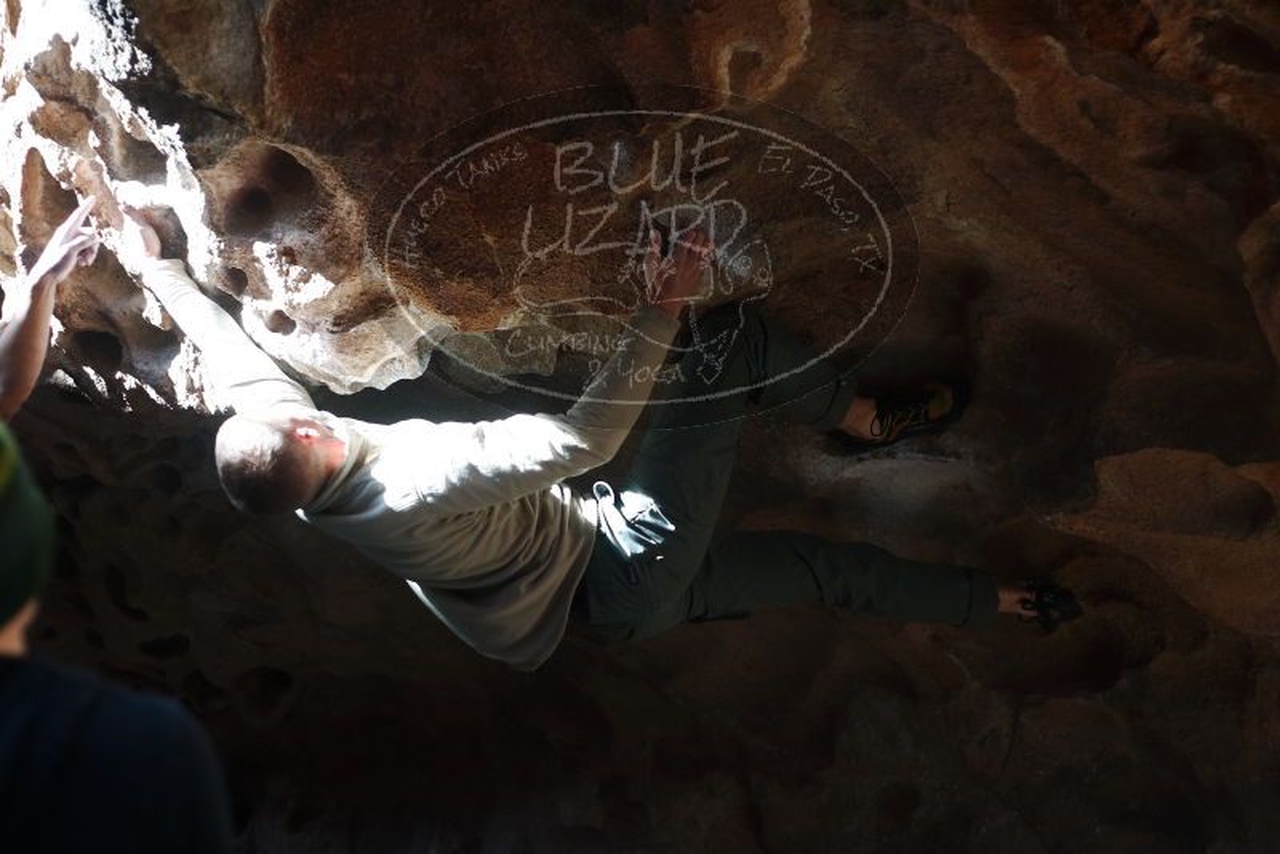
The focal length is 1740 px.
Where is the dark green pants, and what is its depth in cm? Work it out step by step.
Pixel: (690, 498)
Opposite edges: (639, 450), (978, 622)
Size in pixels = sqrt((978 - 639)^2 + (622 - 450)^2) = 380 px
Actual size ≈ 67.7 cm
Depth = focal length * actual size / size in pixels = 1740 * 67.7 / 380 = 310.0 cm
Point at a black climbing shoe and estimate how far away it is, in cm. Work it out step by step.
Pixel: (911, 415)
Opposite edges: (840, 443), (967, 392)
Size in pixels = sqrt((967 - 840)^2 + (443 - 392)^2) = 137 px
Actual size ≈ 25.1 cm
Depth = focal length * actual size / size in pixels = 1740 * 25.1 / 137 = 318.8 cm
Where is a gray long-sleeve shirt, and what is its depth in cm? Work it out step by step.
Pixel: (455, 480)
Opposite edges: (143, 279), (589, 542)
Size in pixels = sqrt((589 - 143)^2 + (542 - 279)^2) = 518 px
Actual size ≈ 85.9 cm
Depth = focal length * actual size / size in pixels = 1740 * 85.9 / 518 = 288.5 cm
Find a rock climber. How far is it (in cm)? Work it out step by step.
Pixel: (549, 530)
Opposite edges: (223, 427), (1074, 600)
Size in pixels = sqrt((1074 - 223)^2 + (600 - 427)^2) = 868 px
Actual size ≈ 149.4 cm
Depth = focal length * actual size / size in pixels = 1740 * 149.4 / 868 = 299.5 cm
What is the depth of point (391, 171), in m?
2.583
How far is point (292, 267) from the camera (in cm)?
277.1
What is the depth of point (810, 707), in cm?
385.9
